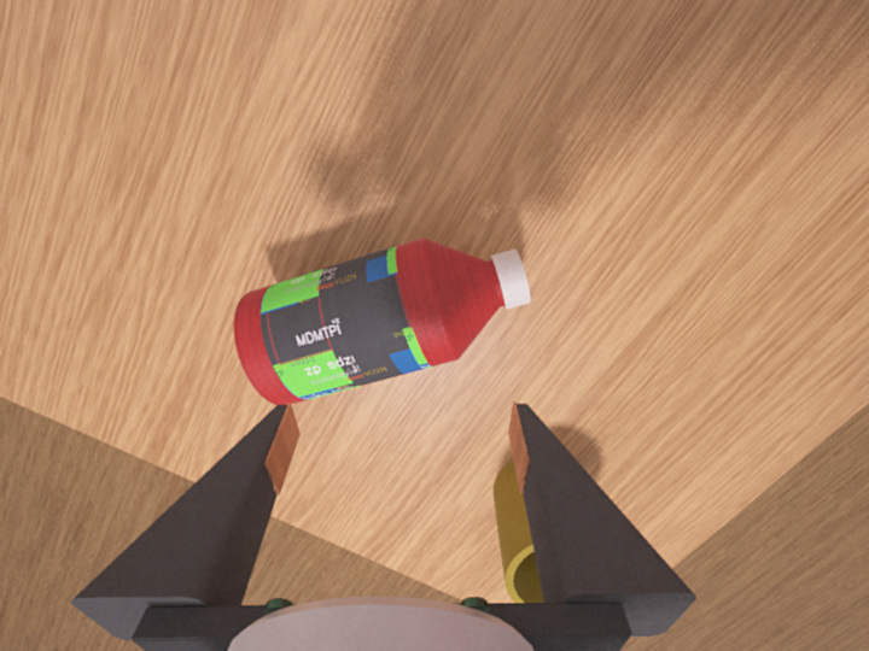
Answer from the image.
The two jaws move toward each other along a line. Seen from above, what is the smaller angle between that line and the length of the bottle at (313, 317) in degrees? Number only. 17
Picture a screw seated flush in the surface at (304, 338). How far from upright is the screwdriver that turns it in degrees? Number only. 17
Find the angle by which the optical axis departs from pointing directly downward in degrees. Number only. 21
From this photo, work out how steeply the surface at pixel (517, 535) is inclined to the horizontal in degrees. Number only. 90
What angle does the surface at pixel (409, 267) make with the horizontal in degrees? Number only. 50
